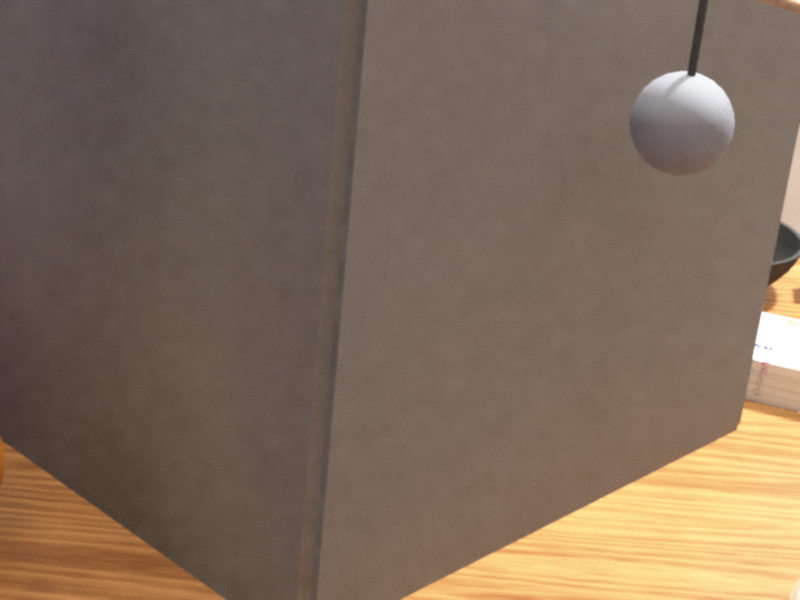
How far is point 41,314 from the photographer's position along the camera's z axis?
80.7cm

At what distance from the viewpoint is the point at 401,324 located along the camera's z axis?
695 millimetres

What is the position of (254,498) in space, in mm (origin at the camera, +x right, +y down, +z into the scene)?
(-62, 85, 720)

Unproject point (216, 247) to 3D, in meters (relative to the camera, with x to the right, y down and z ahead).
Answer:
(-0.076, -0.022, 0.697)

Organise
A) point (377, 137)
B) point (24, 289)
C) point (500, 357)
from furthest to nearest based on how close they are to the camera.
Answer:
point (24, 289) > point (500, 357) > point (377, 137)

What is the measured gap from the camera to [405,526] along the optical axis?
0.748 metres

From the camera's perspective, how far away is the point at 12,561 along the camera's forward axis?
76.5cm

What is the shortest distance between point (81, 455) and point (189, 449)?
0.090 m

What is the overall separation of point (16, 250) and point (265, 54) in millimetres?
222

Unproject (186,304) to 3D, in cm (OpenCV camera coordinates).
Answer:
(-9.2, 0.2, 72.2)

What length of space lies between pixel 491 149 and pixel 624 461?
0.240m

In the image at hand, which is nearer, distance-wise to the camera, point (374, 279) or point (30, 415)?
point (374, 279)

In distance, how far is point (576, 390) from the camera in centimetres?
81.1

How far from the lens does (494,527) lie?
0.802m

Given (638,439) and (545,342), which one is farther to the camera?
(638,439)

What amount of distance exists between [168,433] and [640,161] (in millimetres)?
251

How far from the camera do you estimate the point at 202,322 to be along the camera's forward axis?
2.351 ft

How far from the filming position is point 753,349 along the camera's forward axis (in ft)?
3.074

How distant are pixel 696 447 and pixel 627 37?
10.88 inches

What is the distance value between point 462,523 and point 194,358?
0.152 metres

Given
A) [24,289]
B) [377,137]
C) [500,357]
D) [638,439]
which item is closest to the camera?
[377,137]

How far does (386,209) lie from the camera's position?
0.662m

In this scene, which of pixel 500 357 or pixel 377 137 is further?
pixel 500 357
